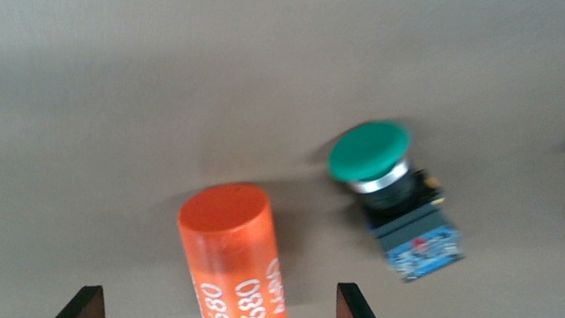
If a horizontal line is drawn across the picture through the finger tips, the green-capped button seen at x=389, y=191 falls above it.
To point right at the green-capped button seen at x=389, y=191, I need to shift 76 mm right and 39 mm up.
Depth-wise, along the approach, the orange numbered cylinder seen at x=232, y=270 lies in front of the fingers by 23 mm.
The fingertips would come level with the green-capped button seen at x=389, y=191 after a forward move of 22 mm.
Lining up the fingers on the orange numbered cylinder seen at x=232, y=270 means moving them 3 mm right and 0 mm up.
